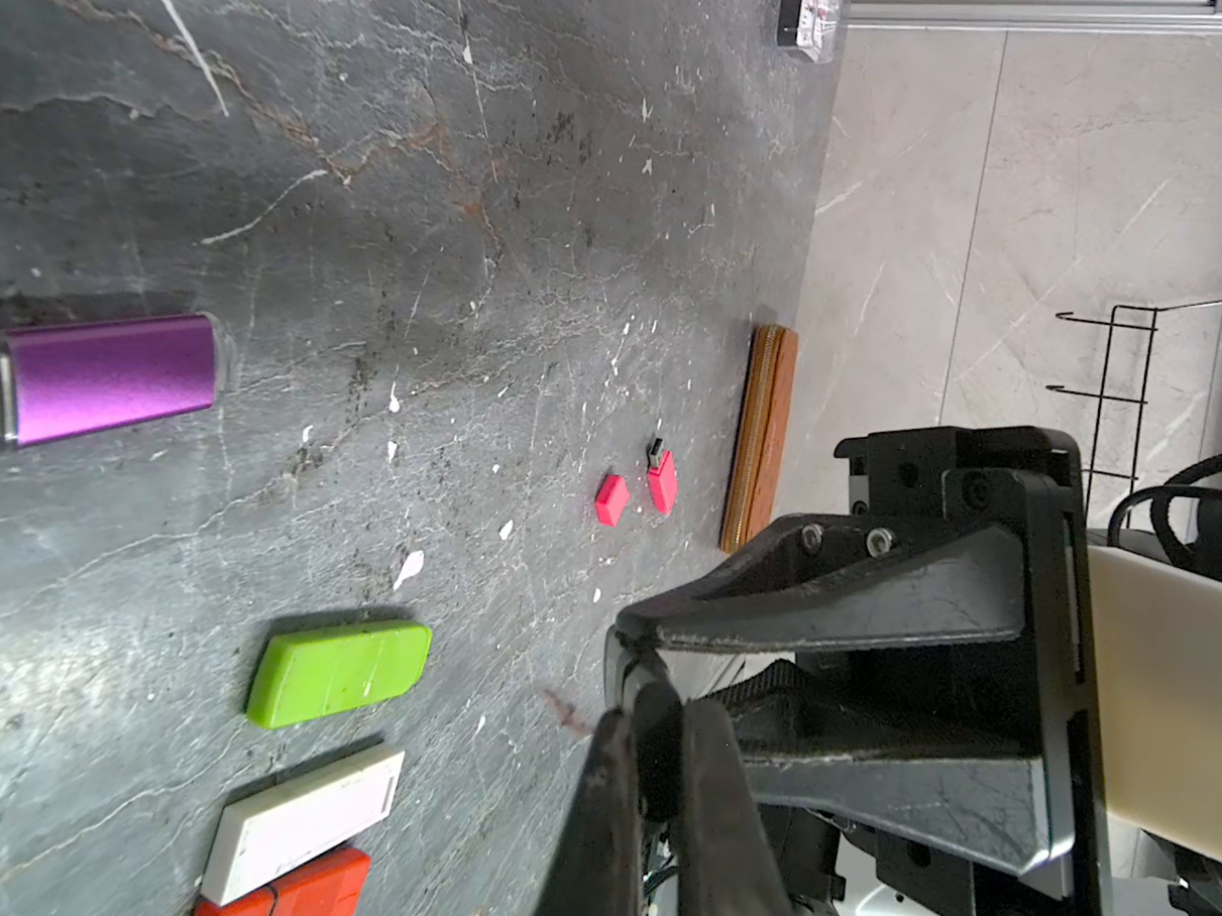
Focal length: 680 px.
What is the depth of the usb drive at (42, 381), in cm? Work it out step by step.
Real size ≈ 1.6 cm
Opposite edges: (37, 328), (48, 440)
Size in pixels = √((48 - 37)² + (440 - 328)²) = 113 px
Distance from the camera = focal length × real size / size in pixels = 680 × 1.6 / 113 = 9.6 cm
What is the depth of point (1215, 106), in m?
0.728
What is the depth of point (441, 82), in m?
0.184
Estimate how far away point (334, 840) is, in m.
0.181
